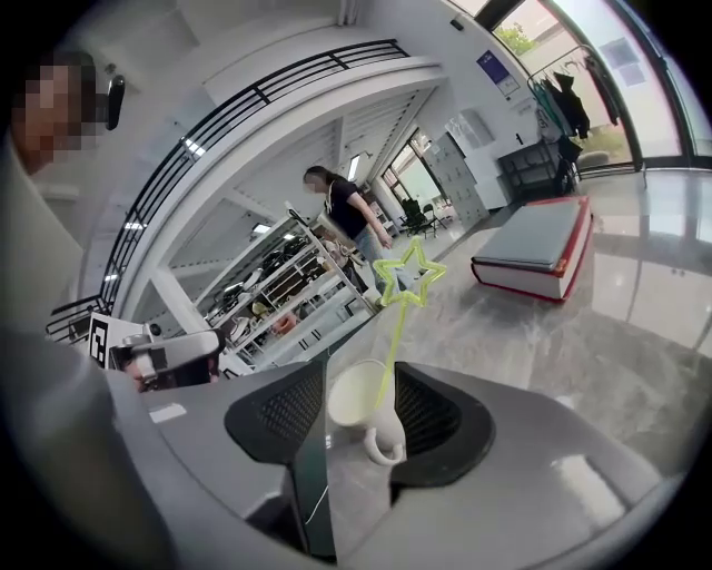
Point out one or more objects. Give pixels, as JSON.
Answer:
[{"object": "star", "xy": [408, 274]}, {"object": "cup", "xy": [359, 410]}]

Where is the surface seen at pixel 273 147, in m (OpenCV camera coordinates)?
(-0.982, -1.545, 1.491)

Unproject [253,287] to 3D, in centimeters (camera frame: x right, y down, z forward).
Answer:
(-130.0, 6.8, 186.3)

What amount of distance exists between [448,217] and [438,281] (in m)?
4.70

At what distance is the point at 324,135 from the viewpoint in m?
2.26

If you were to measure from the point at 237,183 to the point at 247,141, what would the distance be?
50.5 centimetres

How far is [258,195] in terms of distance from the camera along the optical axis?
103.20 inches

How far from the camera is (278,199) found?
329.2 centimetres

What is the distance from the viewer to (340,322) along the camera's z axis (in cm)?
321.5

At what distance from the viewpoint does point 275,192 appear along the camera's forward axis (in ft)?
9.61

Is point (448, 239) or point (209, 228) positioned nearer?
point (209, 228)

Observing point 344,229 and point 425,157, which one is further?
point 425,157

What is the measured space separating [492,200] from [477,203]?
38.2 centimetres

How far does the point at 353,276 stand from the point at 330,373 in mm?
2446

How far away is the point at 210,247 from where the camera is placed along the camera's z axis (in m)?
2.78

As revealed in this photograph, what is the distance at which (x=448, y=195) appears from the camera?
3.21 metres

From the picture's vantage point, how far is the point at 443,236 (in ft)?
11.56
